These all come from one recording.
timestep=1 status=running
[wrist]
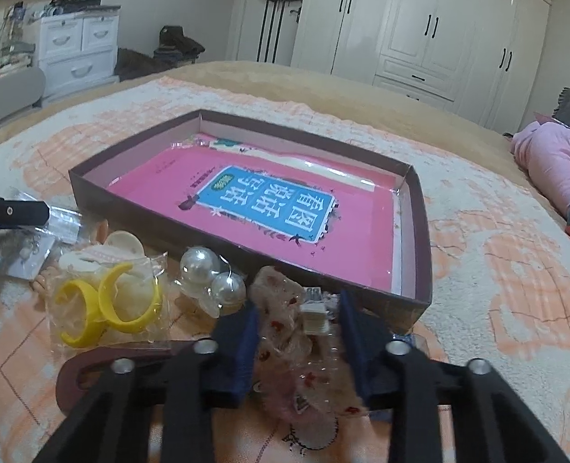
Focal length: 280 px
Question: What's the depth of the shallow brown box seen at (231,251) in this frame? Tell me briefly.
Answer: Around 16.1 centimeters.

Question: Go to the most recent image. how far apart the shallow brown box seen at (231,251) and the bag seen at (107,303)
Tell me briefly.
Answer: Best guess: 7.7 centimeters.

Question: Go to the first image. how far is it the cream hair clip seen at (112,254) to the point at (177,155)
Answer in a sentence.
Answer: It's about 19.7 centimeters.

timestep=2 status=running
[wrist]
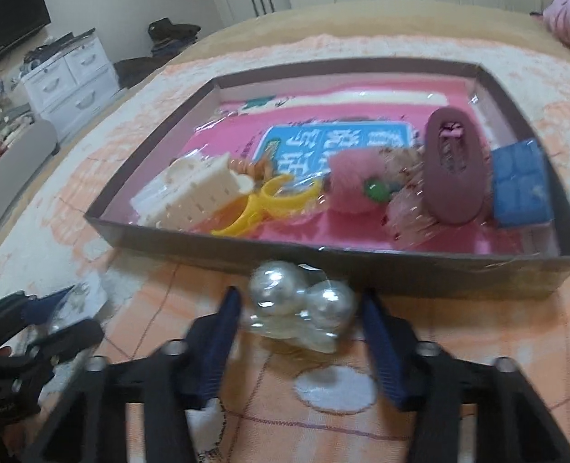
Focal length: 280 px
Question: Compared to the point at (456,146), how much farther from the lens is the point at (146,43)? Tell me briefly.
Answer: Roughly 159.5 centimeters farther from the camera.

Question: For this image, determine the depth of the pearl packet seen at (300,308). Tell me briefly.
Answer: Estimated at 10.5 centimeters.

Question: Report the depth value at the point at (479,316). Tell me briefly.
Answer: 10.1 centimeters from the camera.

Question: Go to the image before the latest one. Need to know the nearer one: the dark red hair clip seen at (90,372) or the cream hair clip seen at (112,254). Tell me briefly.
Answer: Going with the dark red hair clip.

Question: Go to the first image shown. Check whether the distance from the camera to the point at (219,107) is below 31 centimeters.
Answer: No.

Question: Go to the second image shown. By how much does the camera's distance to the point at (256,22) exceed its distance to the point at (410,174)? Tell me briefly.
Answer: Looks like 87.4 centimeters.

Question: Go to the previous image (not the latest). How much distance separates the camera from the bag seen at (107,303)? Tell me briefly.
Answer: Depth: 11.6 centimeters.

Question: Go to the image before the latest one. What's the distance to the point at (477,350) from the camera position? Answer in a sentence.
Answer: It's roughly 15.2 centimeters from the lens.

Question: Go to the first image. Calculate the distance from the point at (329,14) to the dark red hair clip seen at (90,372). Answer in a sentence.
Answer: It's about 279.9 centimeters.

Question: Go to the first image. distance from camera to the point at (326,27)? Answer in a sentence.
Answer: Its depth is about 204.1 centimeters.

